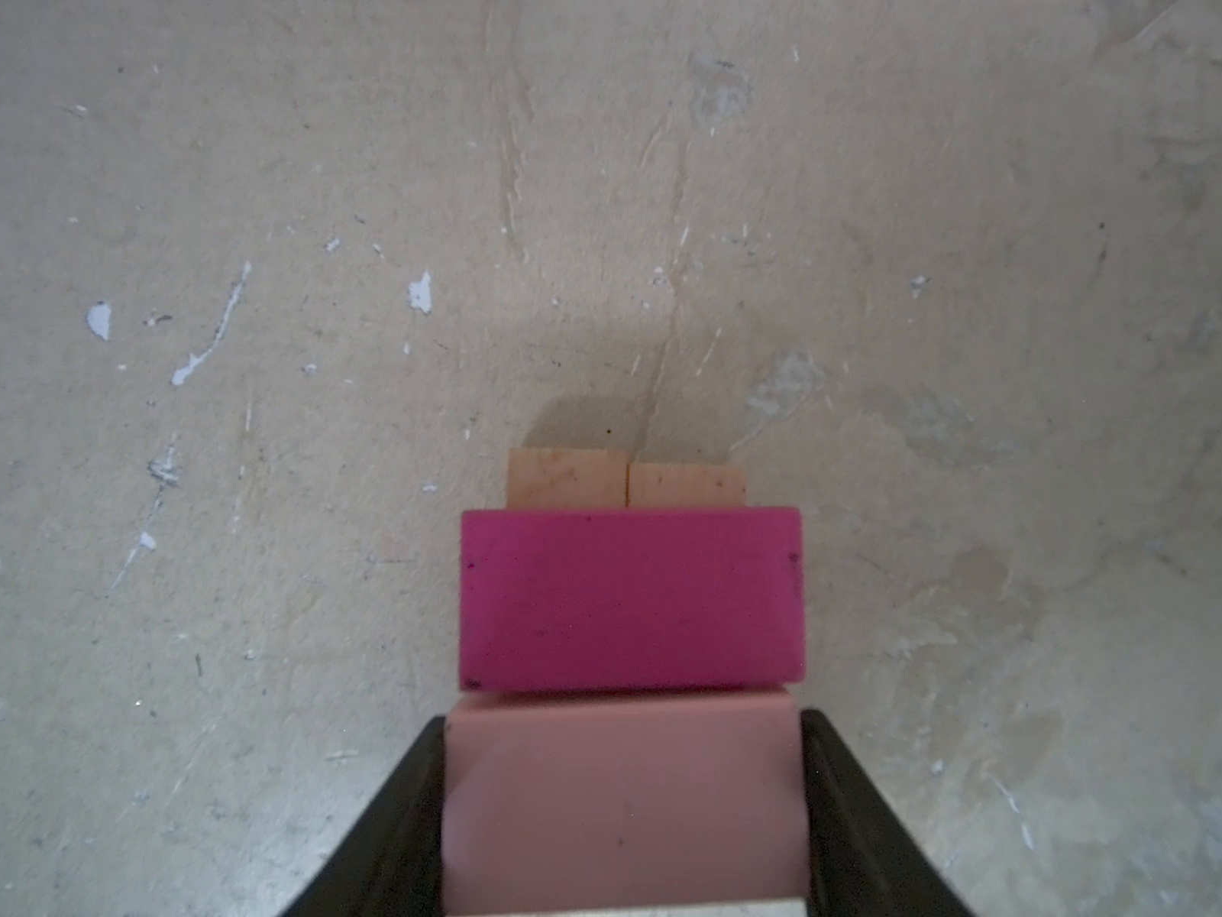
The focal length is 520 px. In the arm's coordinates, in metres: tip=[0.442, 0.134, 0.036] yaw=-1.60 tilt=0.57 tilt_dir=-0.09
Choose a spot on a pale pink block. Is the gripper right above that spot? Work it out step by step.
Pale pink block: pixel (634, 800)
Going straight down, the gripper lands at: (609, 750)
Gap right in the picture ≈ 0.003 m
Gap up in the picture ≈ -0.002 m
Picture right, in the arm's axes = (cos(yaw), sin(yaw)) = (cos(-1.60), sin(-1.60)) = (-0.029, -1.000)
Picture up, in the arm's axes = (-sin(yaw), cos(yaw)) = (1.000, -0.029)
Move = gap right × picture right + gap up × picture up = 0.003 × (-0.029, -1.000) + (-0.002) × (1.000, -0.029) = (-0.002, -0.003) m
New position = tip + move = (0.442, 0.134) + (-0.002, -0.003) = (0.440, 0.131) m
Length of the move = √((-0.002)² + (-0.003)²) = 0.004 m
Lined up (within 0.02 m)? 0.004 < 0.02, so yes
